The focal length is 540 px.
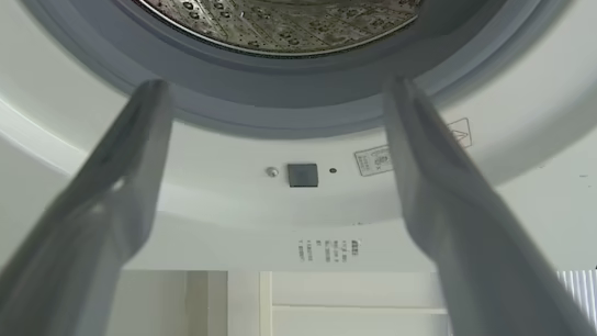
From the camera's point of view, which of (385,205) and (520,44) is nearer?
(520,44)

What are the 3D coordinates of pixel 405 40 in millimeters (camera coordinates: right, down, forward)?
(76, -91, 376)

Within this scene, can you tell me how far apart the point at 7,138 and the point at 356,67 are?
251 millimetres

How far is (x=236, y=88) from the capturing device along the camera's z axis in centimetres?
38.0

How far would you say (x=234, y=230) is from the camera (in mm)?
425

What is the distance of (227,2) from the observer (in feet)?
2.24

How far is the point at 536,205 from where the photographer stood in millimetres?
388

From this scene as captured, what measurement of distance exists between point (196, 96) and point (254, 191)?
94 millimetres

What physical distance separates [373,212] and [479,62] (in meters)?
0.14

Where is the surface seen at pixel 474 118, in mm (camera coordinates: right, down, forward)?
(117, -33, 361)

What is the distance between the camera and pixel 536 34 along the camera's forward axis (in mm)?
315

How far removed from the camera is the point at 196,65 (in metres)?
0.39

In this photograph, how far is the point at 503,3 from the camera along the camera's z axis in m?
0.30

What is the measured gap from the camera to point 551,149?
1.171 ft

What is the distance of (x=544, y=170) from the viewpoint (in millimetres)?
364

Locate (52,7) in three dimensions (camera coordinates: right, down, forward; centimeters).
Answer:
(-15.3, -9.8, 31.8)

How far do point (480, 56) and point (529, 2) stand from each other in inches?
1.70

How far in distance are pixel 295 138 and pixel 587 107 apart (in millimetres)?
189

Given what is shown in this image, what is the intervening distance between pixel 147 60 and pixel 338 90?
0.13 m
